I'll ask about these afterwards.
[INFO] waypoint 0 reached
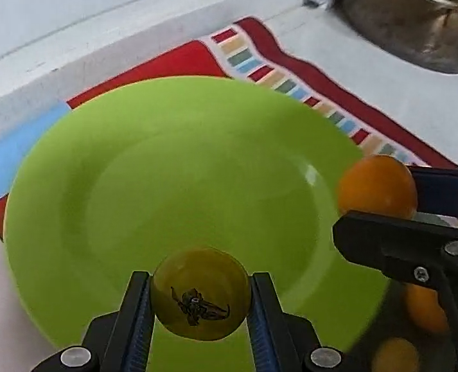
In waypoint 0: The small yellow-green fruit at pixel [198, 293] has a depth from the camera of 105 mm.
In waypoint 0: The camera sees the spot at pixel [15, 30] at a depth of 219 mm.
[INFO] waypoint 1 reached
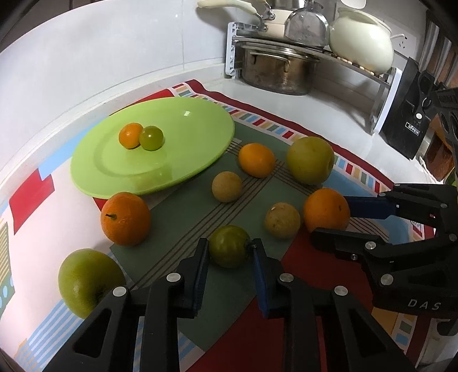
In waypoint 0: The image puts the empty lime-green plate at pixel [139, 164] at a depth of 248 mm.
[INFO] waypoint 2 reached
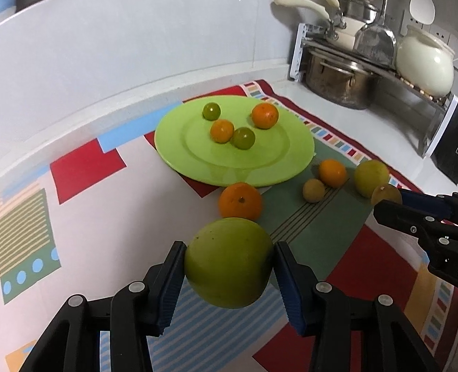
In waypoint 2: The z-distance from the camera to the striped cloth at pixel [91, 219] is 202 mm.
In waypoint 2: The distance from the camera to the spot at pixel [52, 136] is 235 mm.
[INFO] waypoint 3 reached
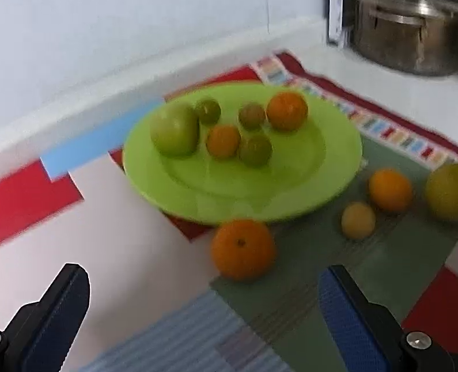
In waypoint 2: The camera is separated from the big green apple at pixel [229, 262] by 90 mm.
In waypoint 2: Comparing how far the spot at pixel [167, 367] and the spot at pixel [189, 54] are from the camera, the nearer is the spot at pixel [167, 367].
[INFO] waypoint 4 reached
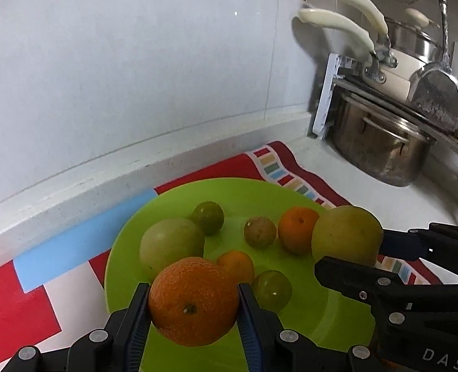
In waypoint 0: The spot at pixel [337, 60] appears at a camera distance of 370 mm.
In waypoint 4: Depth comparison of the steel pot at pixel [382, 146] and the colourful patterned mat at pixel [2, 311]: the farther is the steel pot.
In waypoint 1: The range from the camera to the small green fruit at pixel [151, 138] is 187 mm.
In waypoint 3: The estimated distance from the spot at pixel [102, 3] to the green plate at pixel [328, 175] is 282 mm.
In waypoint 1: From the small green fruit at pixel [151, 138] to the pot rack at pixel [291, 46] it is 339 mm.
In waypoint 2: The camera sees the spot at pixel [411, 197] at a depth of 131 mm.
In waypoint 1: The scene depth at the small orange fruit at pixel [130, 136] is 189 mm.
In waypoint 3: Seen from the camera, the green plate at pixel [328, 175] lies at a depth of 285 mm.
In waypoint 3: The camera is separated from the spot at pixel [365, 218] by 238 mm.
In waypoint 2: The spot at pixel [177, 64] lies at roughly 323 mm from the camera.
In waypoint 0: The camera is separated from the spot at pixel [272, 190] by 245 mm.
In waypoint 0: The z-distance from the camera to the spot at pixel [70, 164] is 230 mm.
